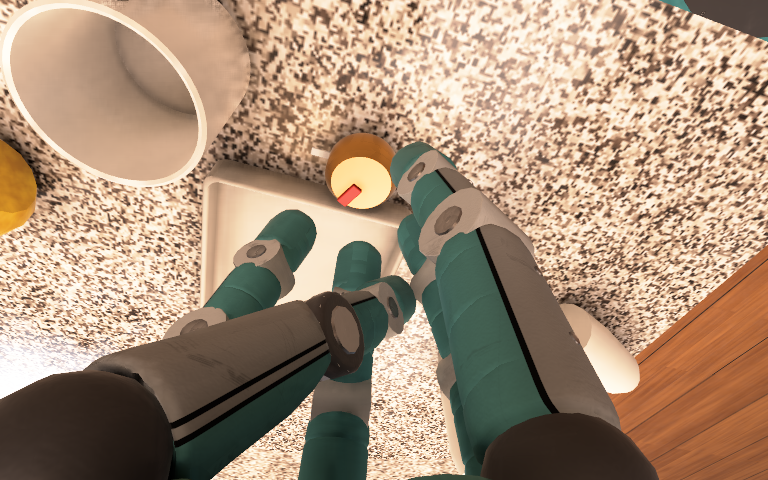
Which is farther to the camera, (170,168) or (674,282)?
(674,282)

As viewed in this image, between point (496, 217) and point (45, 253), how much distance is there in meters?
0.449

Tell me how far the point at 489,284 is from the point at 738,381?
2.892 meters

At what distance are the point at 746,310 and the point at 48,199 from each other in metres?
2.402

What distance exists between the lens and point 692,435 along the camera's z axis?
8.334 ft

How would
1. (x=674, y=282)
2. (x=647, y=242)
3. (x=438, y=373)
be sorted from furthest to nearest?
(x=674, y=282), (x=647, y=242), (x=438, y=373)

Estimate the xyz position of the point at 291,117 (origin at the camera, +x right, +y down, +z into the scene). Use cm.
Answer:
(-6.6, -8.7, 28.8)

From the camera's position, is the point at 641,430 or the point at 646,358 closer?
the point at 646,358

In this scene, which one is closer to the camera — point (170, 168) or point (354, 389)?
point (354, 389)

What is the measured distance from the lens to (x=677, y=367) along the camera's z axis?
2074 mm

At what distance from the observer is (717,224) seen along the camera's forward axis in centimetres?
34.1

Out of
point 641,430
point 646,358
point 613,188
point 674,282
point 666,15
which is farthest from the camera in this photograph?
point 641,430

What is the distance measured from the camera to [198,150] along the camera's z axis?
0.671 ft

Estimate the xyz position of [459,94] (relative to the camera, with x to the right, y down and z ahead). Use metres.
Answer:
(0.051, -0.099, 0.275)

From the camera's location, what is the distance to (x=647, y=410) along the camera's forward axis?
7.724ft

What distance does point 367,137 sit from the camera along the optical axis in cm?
27.7

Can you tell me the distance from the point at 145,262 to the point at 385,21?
0.305 m

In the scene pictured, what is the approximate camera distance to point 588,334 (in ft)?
1.193

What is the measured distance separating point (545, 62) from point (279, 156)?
196 mm

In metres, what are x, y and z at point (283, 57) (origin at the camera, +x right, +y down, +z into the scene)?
(-0.065, -0.118, 0.262)

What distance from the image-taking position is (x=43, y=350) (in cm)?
47.6

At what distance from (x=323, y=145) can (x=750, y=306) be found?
2.239 meters

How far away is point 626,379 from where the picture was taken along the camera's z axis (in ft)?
1.328
